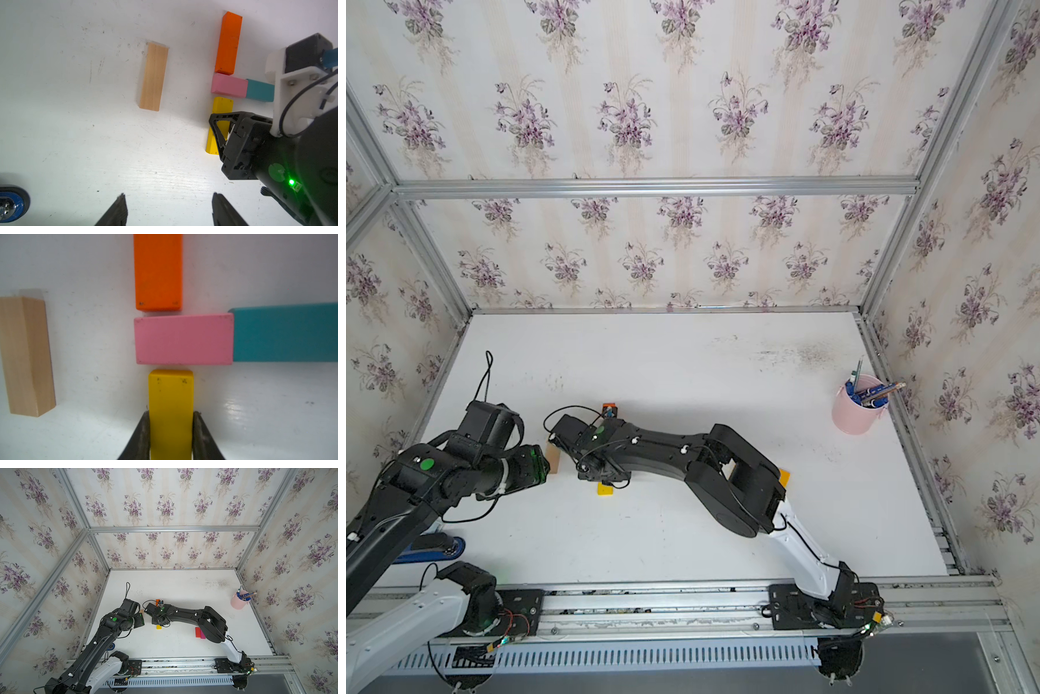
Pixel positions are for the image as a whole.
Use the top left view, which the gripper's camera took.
1. Please work out how wide the tan block at <153, 75> is. (Unit: inches)
1.1
